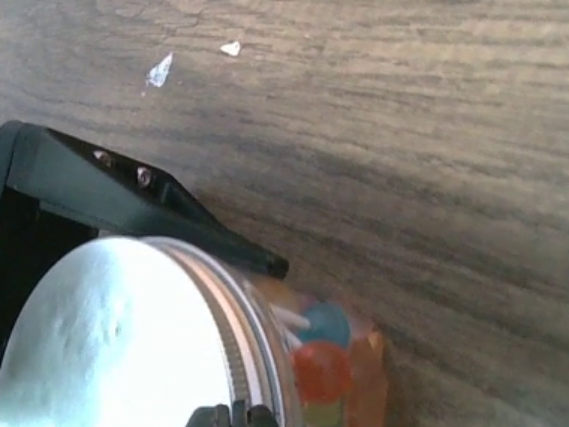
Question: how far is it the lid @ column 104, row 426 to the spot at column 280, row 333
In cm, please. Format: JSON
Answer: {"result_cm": 4.1}

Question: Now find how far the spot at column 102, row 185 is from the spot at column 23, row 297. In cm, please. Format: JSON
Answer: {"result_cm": 4.9}

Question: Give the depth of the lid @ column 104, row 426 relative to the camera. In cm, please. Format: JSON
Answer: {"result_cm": 11.5}

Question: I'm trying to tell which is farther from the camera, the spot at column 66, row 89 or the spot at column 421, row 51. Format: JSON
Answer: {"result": "spot at column 66, row 89"}

